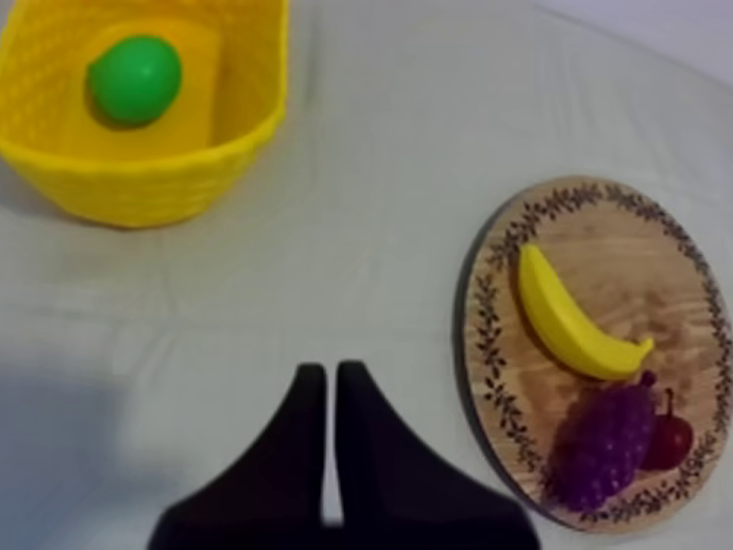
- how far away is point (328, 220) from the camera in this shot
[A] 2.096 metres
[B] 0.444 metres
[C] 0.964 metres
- [B] 0.444 metres
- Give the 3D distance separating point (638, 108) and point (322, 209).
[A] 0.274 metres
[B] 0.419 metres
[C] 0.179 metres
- [B] 0.419 metres
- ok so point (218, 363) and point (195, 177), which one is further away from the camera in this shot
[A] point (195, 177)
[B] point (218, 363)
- [B] point (218, 363)
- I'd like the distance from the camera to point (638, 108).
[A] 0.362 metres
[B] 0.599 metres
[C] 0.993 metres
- [B] 0.599 metres
